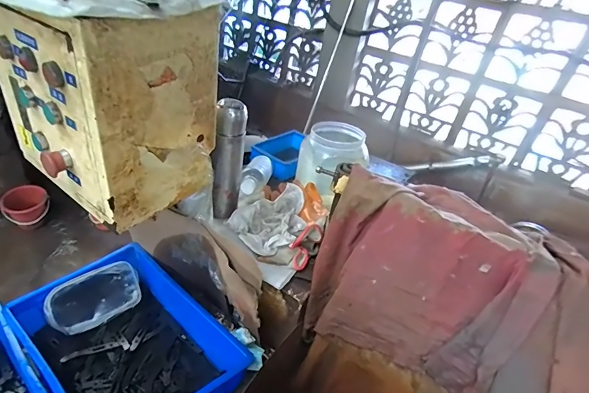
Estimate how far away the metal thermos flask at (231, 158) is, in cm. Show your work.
Endpoints: (233, 98), (222, 220)
True span ≈ 24.1 cm
Span in pixels = √((233 - 222)² + (220 - 98)²) = 122 px
Focal length ≈ 380 px
Distance = focal length · true span / span in pixels = 380 · 24.1 / 122 = 75.1 cm
